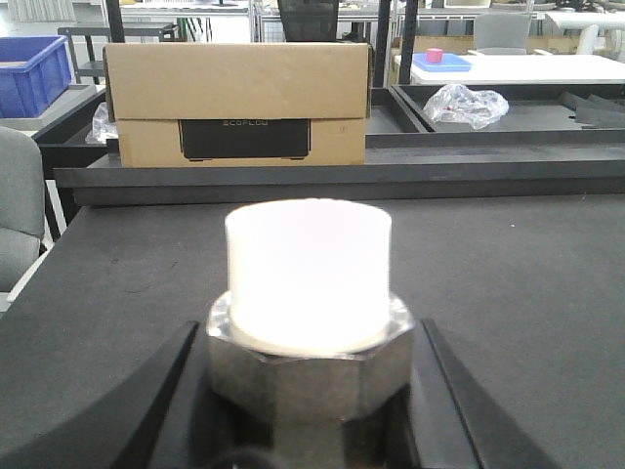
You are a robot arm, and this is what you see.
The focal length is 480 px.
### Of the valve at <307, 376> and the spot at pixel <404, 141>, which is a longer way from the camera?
spot at pixel <404, 141>

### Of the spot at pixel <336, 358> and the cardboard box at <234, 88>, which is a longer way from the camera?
cardboard box at <234, 88>

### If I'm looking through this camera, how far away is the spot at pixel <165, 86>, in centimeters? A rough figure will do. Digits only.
86

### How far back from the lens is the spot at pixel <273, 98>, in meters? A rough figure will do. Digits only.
0.88

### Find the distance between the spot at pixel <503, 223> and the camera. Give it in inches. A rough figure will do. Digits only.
35

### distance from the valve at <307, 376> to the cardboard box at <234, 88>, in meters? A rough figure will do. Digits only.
0.83

